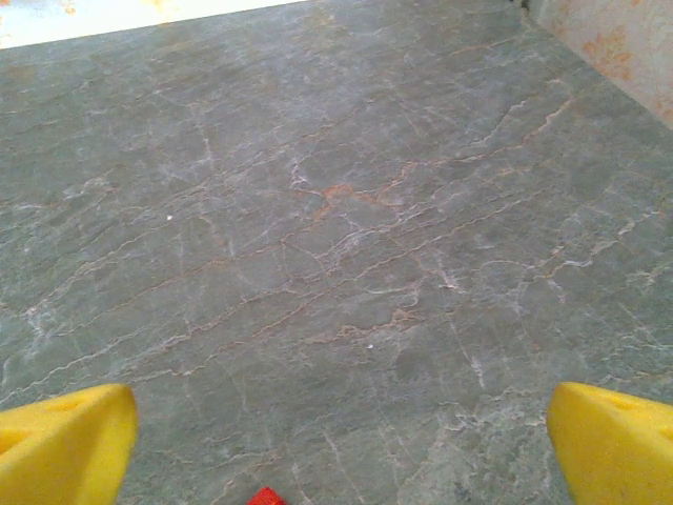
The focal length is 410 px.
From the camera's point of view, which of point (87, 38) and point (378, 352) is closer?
point (378, 352)

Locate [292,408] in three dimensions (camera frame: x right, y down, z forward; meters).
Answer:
(-0.018, 0.060, 0.155)

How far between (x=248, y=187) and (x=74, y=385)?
4.90 inches

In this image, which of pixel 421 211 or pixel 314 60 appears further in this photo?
pixel 314 60

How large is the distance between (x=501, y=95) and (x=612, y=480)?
0.835 ft

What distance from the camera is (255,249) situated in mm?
203

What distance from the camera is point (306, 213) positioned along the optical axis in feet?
0.71

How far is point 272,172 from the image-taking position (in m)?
0.24

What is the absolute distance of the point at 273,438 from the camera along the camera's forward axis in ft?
0.49

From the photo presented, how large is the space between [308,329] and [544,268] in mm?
110

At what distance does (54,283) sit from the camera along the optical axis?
0.20 metres

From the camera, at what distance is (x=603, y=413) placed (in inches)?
2.98

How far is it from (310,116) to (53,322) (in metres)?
0.18

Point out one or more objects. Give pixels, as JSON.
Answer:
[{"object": "red scrap", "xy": [265, 497]}]

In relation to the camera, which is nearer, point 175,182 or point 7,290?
point 7,290

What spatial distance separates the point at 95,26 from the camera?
36.4 cm

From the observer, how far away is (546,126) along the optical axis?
0.823 feet

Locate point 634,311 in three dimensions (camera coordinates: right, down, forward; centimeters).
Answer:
(12.4, 2.6, 17.2)
